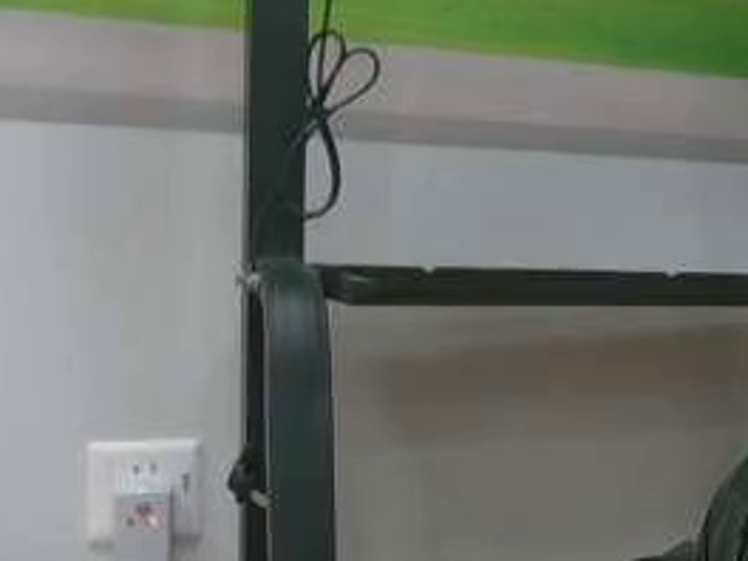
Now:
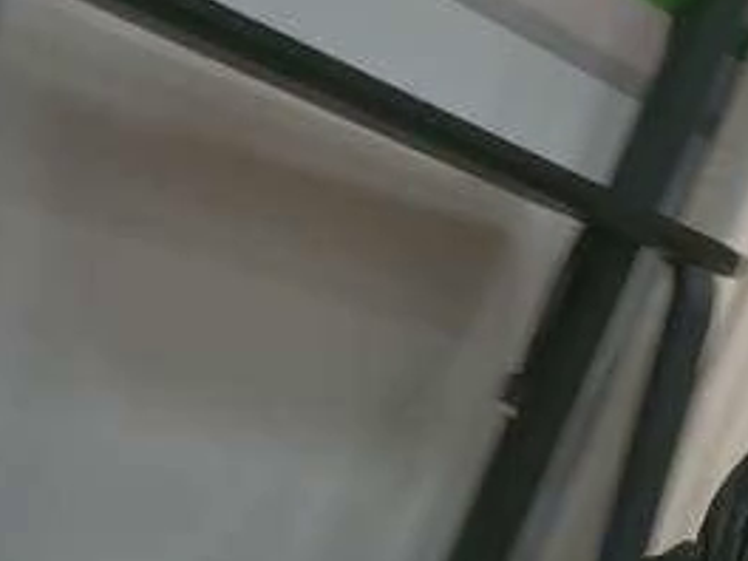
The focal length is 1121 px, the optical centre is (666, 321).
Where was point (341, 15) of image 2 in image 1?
[555, 209]
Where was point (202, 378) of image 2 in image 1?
[556, 532]
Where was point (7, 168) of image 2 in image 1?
[365, 427]
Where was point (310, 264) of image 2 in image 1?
[604, 412]
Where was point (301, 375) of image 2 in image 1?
[630, 502]
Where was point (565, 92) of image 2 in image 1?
out of view
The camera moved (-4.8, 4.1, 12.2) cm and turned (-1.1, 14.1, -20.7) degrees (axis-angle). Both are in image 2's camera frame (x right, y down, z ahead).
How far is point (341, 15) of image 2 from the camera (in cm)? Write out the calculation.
Match in image 1: (555, 209)
Lens distortion: small
With the camera's turn undone = (555, 209) rotated by (1.1, -14.1, 20.7) degrees = (324, 96)
Disparity in y = 96 − 15 = 81 px
Pixels from centre = 96 − 321 = -225 px
Depth = (focal length × move down − pixels from centre × move ahead) ÷ disparity = (1121 × 4.1 − (-225) × 12.2) ÷ 81 = (4596.1 − (-2745)) ÷ 81 = 7341.1 ÷ 81 = 90.6 cm
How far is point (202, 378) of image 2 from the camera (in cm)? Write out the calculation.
Match in image 1: (556, 532)
Lens distortion: small
With the camera's turn undone = (556, 532) rotated by (1.1, -14.1, 20.7) degrees = (202, 416)
Disparity in y = 416 − 378 = 38 px
Pixels from centre = 416 − 321 = 95 px
Depth = (focal length × move down − pixels from centre × move ahead) ÷ disparity = (1121 × 4.1 − 95 × 12.2) ÷ 38 = (4596.1 − 1159) ÷ 38 = 3437.1 ÷ 38 = 90.5 cm
